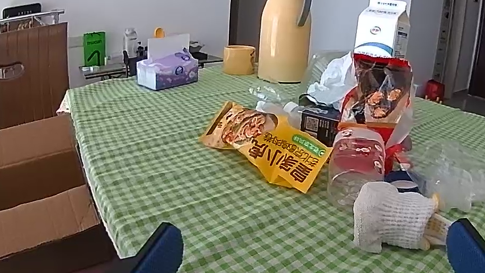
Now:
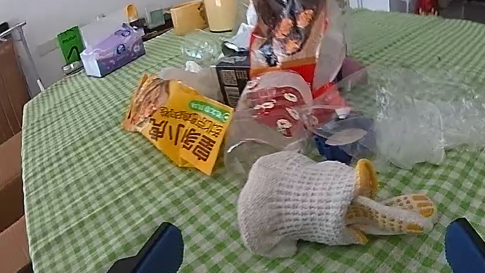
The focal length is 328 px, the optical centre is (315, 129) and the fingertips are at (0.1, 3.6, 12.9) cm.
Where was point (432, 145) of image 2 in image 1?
[465, 197]
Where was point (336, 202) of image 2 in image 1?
[423, 214]
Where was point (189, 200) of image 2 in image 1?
[286, 208]
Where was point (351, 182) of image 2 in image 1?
[432, 204]
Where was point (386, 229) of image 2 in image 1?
[443, 241]
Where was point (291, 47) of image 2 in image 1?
[379, 113]
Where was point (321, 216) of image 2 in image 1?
[411, 223]
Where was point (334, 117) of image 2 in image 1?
[398, 169]
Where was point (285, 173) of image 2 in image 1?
[387, 194]
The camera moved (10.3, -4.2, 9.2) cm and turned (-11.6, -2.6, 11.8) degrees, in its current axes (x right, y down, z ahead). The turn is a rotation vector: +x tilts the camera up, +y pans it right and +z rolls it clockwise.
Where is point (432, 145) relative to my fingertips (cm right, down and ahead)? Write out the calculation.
Same point in image 1: (465, 197)
Lens distortion: too large to triangulate
Estimated depth: about 26.6 cm
Right of the camera: about 10.0 cm
Down from the camera: about 1.4 cm
From the fingertips = (right, down, depth) - fingertips = (10.0, 1.4, 26.6) - (0.1, 3.6, 12.9) = (9.9, -2.2, 13.7) cm
Between the fingers? no
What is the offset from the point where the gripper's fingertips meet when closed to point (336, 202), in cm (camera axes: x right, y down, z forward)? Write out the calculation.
Same point in image 1: (423, 214)
Lens distortion: too large to triangulate
Estimated depth: about 18.2 cm
Right of the camera = (x - centre x) * depth / focal length = (336 - 315) * 18.2 / 328 = 1.2 cm
Down from the camera = (y - centre y) * depth / focal length = (202 - 129) * 18.2 / 328 = 4.1 cm
From the fingertips = (right, down, depth) - fingertips = (1.2, 4.1, 18.2) - (0.1, 3.6, 12.9) = (1.1, 0.5, 5.3) cm
Between the fingers? no
